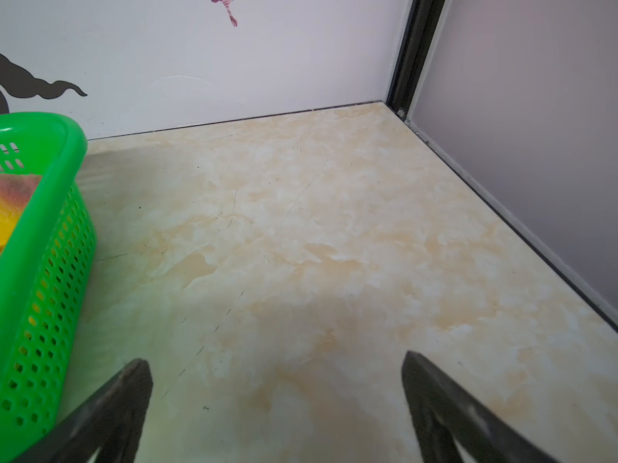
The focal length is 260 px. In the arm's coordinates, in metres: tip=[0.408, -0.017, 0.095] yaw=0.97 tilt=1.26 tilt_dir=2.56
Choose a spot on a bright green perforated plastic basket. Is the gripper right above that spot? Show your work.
Bright green perforated plastic basket: at (17, 314)
Spot straight below the gripper: (282, 422)
Offset right in the picture: about -0.120 m
Offset up in the picture: about 0.025 m
Picture right, in the arm's axes = (cos(yaw), sin(yaw)) = (cos(0.97), sin(0.97)) = (0.565, 0.825)
Picture up, in the arm's axes = (-sin(yaw), cos(yaw)) = (-0.825, 0.565)
Move = offset right * picture right + offset up * picture up = -0.120 * (0.565, 0.825) + 0.025 * (-0.825, 0.565) = (-0.088, -0.085) m
Target = tip + move = (0.408, -0.017) + (-0.088, -0.085) = (0.320, -0.102) m
Distance to move = sqrt((-0.088)^2 + (-0.085)^2) = 0.122 m
Lined up (within 0.02 m)? 0.122 >= 0.02, so no
